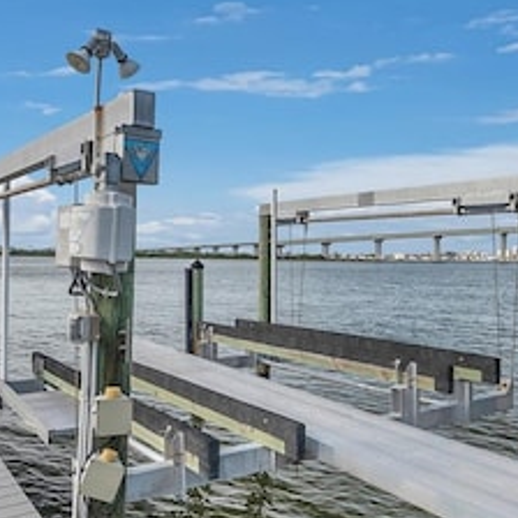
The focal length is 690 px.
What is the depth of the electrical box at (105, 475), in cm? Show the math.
Edge pixels: (105, 448), (105, 502)
Actual span ~ 30.9 cm
Span in the image = 502 - 448 = 54 px
Distance = focal length * actual span / span in the image = 690 * 30.9 / 54 = 394.8 cm
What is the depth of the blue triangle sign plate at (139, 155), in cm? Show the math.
Edge pixels: (139, 126), (139, 184)
Actual span ~ 35.2 cm
Span in the image = 184 - 126 = 58 px
Distance = focal length * actual span / span in the image = 690 * 35.2 / 58 = 418.8 cm
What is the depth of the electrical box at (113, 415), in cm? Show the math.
Edge pixels: (112, 386), (112, 437)
Actual span ~ 29.2 cm
Span in the image = 437 - 386 = 51 px
Distance = focal length * actual span / span in the image = 690 * 29.2 / 51 = 395.1 cm
